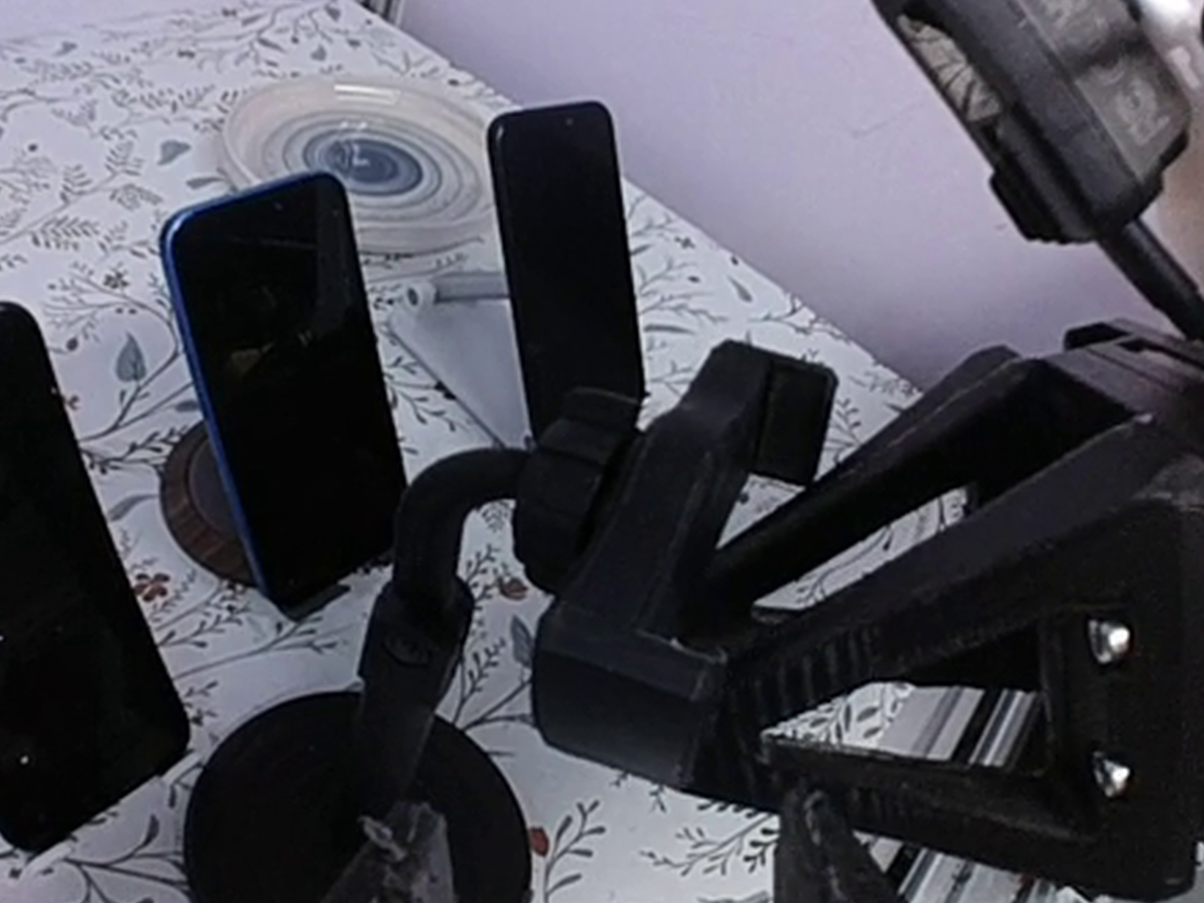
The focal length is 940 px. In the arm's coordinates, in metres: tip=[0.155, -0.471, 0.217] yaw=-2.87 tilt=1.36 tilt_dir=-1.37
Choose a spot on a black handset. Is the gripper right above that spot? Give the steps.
Black handset: pixel (555, 160)
Spot straight below the gripper: below the picture
Offset right in the picture ≈ 0.001 m
Offset up in the picture ≈ 0.316 m
Picture right, in the arm's axes = (cos(yaw), sin(yaw)) = (cos(-2.87), sin(-2.87)) = (-0.963, -0.268)
Picture up, in the arm's axes = (-sin(yaw), cos(yaw)) = (0.268, -0.963)
Move = offset right · picture right + offset up · picture up = 0.001 · (-0.963, -0.268) + 0.316 · (0.268, -0.963) = (0.084, -0.305) m
Goal = tip + move = (0.155, -0.471) + (0.084, -0.305) = (0.239, -0.776) m
Distance to move = √(0.084² + (-0.305)²) = 0.316 m
Lined up (within 0.02 m)? 0.316 ≥ 0.02, so no
